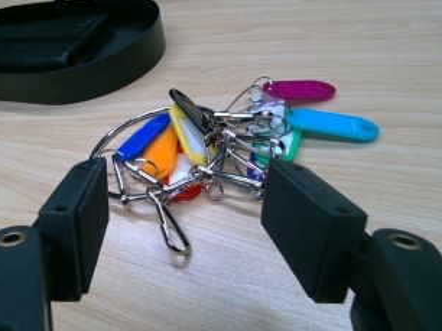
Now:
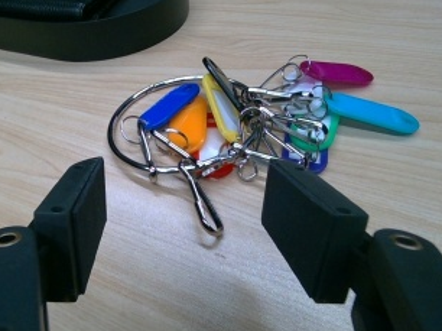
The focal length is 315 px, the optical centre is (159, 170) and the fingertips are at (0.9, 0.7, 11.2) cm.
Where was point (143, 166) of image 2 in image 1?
[117, 196]
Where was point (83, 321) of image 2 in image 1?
out of view
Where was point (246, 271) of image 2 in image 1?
[212, 286]
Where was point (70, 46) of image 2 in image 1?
[57, 91]
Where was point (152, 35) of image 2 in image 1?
[131, 72]
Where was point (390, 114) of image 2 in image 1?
[351, 124]
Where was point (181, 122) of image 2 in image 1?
[154, 150]
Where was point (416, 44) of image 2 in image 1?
[378, 54]
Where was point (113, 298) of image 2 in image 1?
[87, 322]
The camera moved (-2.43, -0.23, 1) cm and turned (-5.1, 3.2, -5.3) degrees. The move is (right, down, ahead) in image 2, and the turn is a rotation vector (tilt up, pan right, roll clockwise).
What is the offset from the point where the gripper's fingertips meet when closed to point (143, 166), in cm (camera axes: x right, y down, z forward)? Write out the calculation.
In image 1: (117, 196)
Lens distortion: small
Corrected for the turn = (117, 196) rotated by (5.1, -3.2, 5.3) degrees = (98, 163)
Parallax in x = 98 − 143 = -45 px
Pixels from centre = 98 − 159 = -61 px
Depth = (focal length × move right − pixels from centre × move ahead) ÷ parallax = (315 × (-2.43) − (-61) × 1) ÷ (-45) = (-765.45 − (-61)) ÷ (-45) = -704.45 ÷ (-45) = 15.7 cm
Right of the camera = (x − centre x) × depth ÷ focal length = (143 − 159) × 15.7 ÷ 315 = -0.8 cm
Down from the camera = (y − centre y) × depth ÷ focal length = (166 − 170) × 15.7 ÷ 315 = -0.2 cm
Offset = (right, down, depth) − fingertips = (-0.8, -0.2, 15.7) − (0.9, 0.7, 11.2) = (-1.7, -0.9, 4.5) cm
Would the fingertips close on that exact spot? no
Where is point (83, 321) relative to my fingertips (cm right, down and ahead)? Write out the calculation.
In image 1: out of view, so can't triangulate
Depth by eye ≈ 11.9 cm
Right of the camera = (x − centre x) × depth ÷ focal length = (83 − 159) × 11.9 ÷ 315 = -2.9 cm
Down from the camera = (y − centre y) × depth ÷ focal length = (321 − 170) × 11.9 ÷ 315 = 5.7 cm
Offset = (right, down, depth) − fingertips = (-2.9, 5.7, 11.9) − (0.9, 0.7, 11.2) = (-3.8, 5.0, 0.7) cm
Would the fingertips close on that exact spot? no
